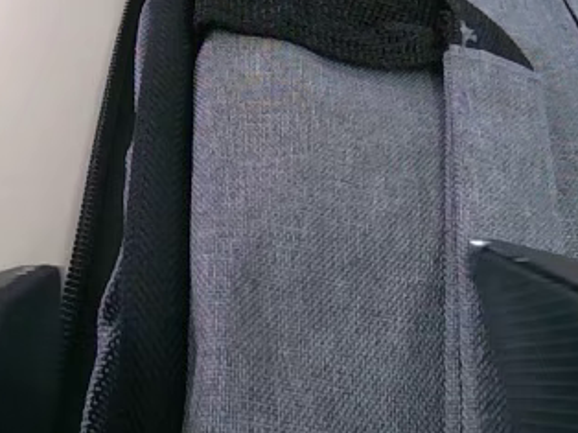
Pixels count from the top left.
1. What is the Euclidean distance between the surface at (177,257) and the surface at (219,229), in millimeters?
My estimate is 8 mm.
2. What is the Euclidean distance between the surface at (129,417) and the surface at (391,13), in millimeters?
My estimate is 97 mm.
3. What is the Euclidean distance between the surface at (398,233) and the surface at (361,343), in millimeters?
My estimate is 22 mm.
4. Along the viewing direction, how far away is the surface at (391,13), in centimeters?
I'd say 14.8 cm.
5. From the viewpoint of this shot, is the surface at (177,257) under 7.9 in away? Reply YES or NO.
YES.
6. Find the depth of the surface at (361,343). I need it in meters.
Somewhere near 0.101 m.
